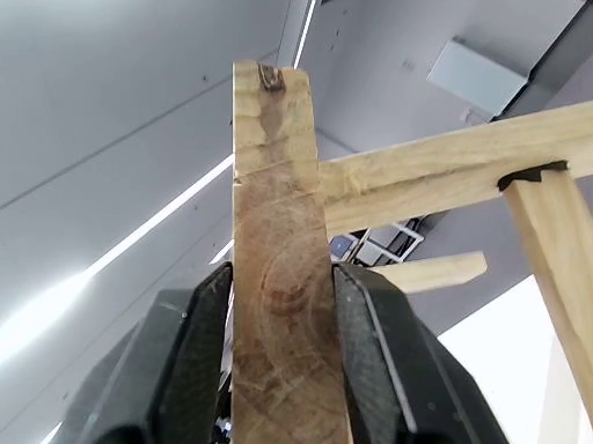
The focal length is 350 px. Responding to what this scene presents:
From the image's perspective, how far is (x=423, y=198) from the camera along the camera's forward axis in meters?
0.150

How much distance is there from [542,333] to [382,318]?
38.5 centimetres

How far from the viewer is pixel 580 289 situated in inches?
5.23

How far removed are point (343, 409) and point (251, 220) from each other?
5.9 cm

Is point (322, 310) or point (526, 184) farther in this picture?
point (526, 184)

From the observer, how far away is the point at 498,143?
14.7 centimetres

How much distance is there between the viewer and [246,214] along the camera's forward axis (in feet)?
0.358

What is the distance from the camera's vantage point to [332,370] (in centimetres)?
8.9

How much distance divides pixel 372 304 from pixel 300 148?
0.227 ft

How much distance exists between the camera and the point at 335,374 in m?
0.088

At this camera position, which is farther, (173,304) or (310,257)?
(310,257)

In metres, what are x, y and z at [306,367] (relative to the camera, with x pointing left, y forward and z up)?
(-0.003, 0.089, -0.038)

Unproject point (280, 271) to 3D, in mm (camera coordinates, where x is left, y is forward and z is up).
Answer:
(5, 101, -14)

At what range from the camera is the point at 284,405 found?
8.5 cm

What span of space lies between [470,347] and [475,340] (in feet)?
0.037

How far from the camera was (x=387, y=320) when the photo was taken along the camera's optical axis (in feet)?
0.217

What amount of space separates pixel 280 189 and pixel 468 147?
82 mm

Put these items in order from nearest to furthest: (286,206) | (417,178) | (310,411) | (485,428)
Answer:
(485,428) → (310,411) → (286,206) → (417,178)

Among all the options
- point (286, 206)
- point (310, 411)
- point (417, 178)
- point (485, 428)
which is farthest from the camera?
point (417, 178)

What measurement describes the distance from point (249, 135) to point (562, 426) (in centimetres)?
32.5

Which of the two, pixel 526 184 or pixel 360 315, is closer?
pixel 360 315

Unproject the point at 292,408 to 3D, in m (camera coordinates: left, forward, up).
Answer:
(0.001, 0.084, -0.047)

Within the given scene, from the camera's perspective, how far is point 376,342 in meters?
0.063
